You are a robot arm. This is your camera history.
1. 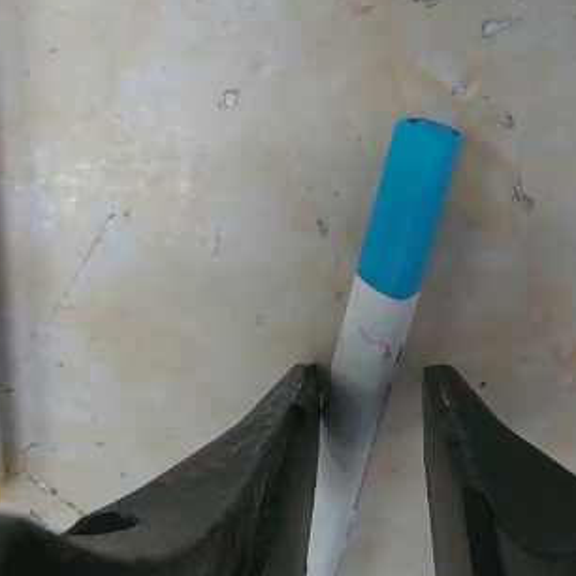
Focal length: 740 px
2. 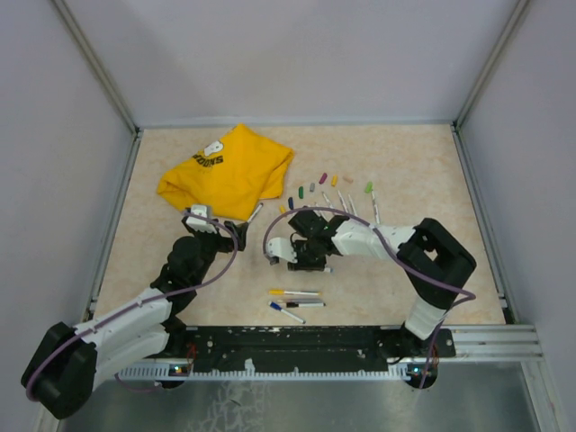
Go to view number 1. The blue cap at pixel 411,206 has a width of 12 millimetres.
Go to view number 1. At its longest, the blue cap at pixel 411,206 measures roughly 32 millimetres.
